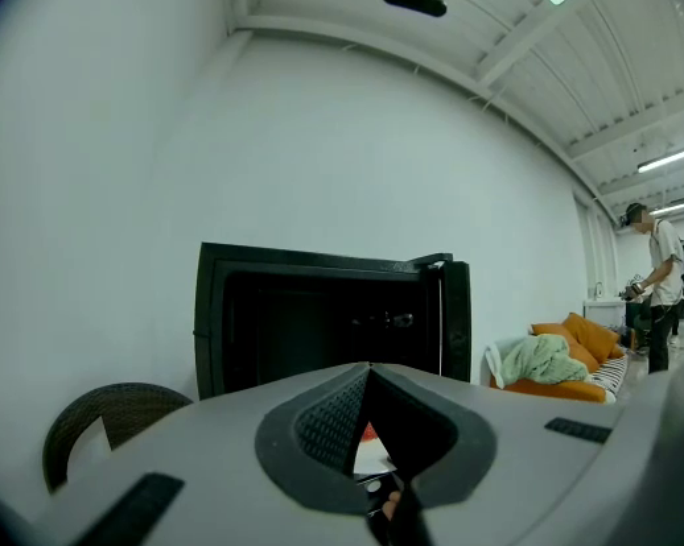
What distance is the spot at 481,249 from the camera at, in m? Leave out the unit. 1.037
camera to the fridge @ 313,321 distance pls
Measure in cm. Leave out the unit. 56.5
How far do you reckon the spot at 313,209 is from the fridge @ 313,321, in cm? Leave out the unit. 49.0
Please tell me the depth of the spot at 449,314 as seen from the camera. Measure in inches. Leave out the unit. 11.5
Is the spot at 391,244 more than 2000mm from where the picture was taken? no
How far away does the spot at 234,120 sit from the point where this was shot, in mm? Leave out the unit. 784
